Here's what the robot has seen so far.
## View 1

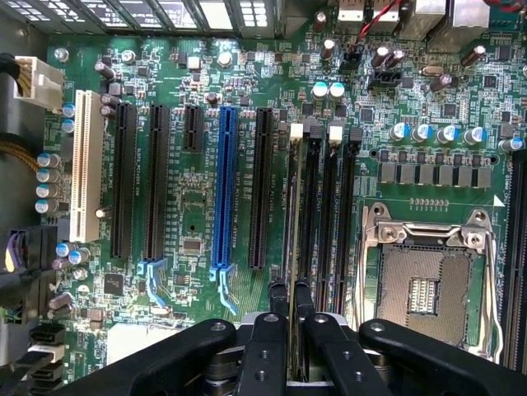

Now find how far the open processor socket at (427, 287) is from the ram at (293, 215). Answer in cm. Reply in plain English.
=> The distance is about 8.6 centimetres.
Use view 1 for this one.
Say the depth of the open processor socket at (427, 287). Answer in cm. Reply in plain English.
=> Its depth is about 18.2 centimetres.
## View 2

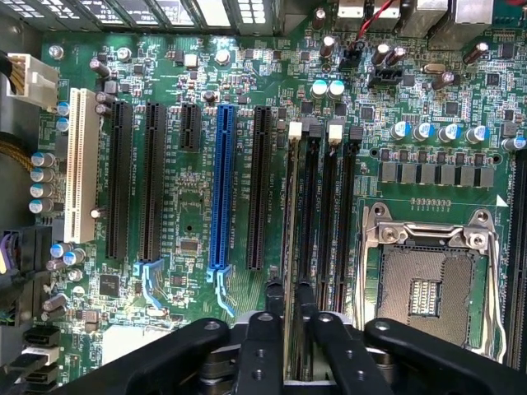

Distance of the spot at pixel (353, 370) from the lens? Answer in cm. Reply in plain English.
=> Roughly 7.7 centimetres from the viewpoint.
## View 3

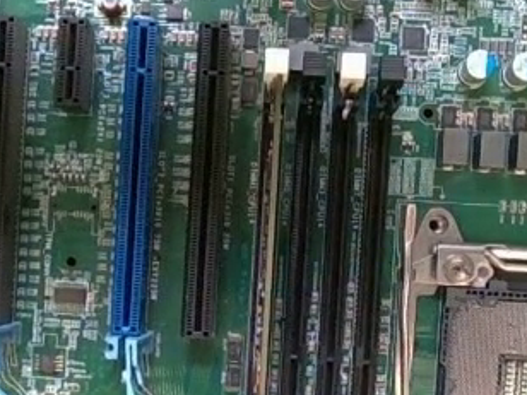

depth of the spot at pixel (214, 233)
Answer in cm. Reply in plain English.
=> The depth is 19.5 centimetres.
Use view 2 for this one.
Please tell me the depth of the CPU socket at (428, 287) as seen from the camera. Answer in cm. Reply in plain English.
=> About 17.8 centimetres.
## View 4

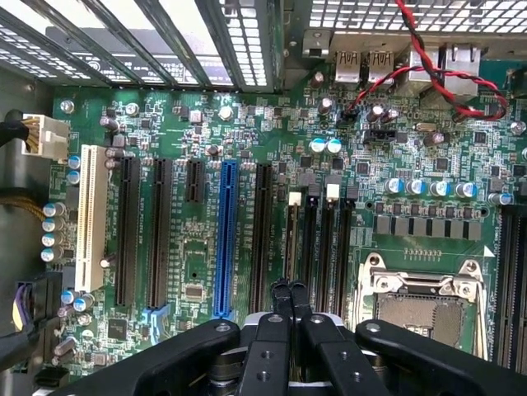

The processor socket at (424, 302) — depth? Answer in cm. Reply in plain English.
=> Close to 18.8 centimetres.
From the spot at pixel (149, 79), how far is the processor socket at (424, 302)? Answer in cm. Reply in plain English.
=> Around 20.6 centimetres, point to point.
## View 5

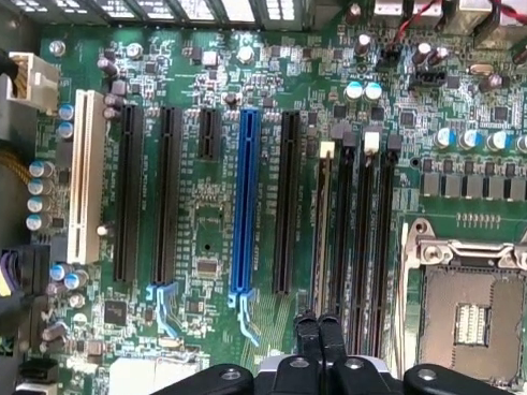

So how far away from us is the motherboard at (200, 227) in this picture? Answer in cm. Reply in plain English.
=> 21.9 centimetres from the camera.
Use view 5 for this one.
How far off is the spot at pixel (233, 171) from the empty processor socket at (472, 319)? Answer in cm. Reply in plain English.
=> Straight line: 14.1 centimetres.
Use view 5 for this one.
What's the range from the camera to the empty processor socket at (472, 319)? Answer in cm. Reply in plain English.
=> Estimated at 20.2 centimetres.
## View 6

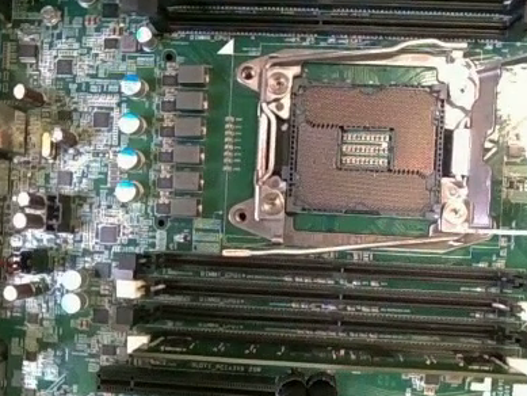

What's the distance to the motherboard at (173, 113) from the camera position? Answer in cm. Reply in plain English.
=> It's about 21.6 centimetres away.
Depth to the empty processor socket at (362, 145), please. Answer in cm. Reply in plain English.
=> That's 20.8 centimetres.
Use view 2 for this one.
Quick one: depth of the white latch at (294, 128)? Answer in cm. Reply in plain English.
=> Approximately 16.5 centimetres.
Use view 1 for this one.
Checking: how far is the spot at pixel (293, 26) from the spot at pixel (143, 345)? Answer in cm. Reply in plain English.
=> My estimate is 20.5 centimetres.
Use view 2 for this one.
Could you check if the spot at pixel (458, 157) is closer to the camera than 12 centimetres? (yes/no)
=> no
